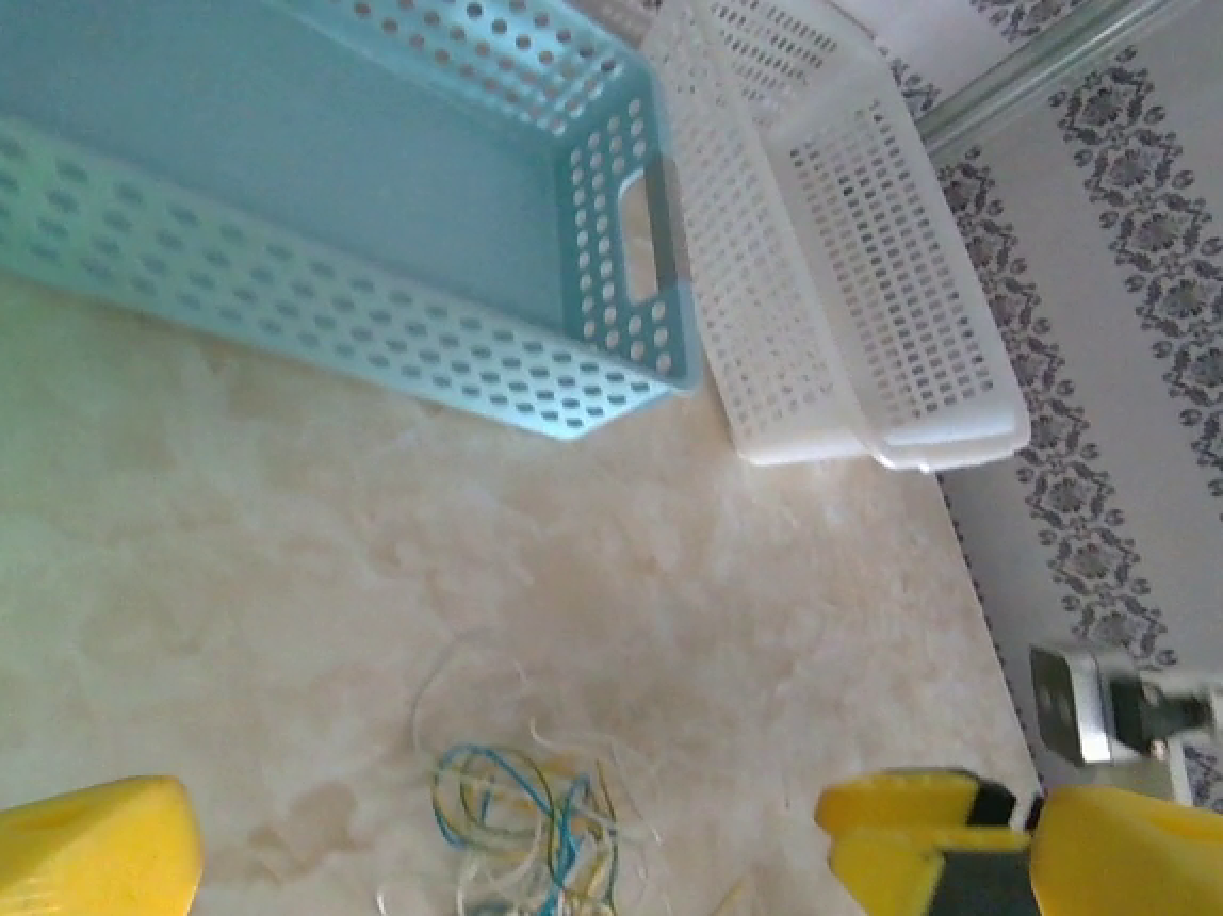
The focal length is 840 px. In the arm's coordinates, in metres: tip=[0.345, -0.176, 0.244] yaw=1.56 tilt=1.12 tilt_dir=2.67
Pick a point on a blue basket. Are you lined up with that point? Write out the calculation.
Blue basket: at (373, 190)
Spot straight below the gripper: (89, 898)
Offset right in the image ≈ 0.036 m
Offset up in the image ≈ 0.310 m
Image right, in the arm's axes = (cos(yaw), sin(yaw)) = (cos(1.56), sin(1.56)) = (0.011, 1.000)
Image up, in the arm's axes = (-sin(yaw), cos(yaw)) = (-1.000, 0.011)
Move = offset right × image right + offset up × image up = 0.036 × (0.011, 1.000) + 0.310 × (-1.000, 0.011) = (-0.310, 0.039) m
Goal = tip + move = (0.345, -0.176) + (-0.310, 0.039) = (0.035, -0.137) m
Distance to move = √((-0.310)² + 0.039²) = 0.312 m
Lined up (within 0.02 m)? 0.312 ≥ 0.02, so no
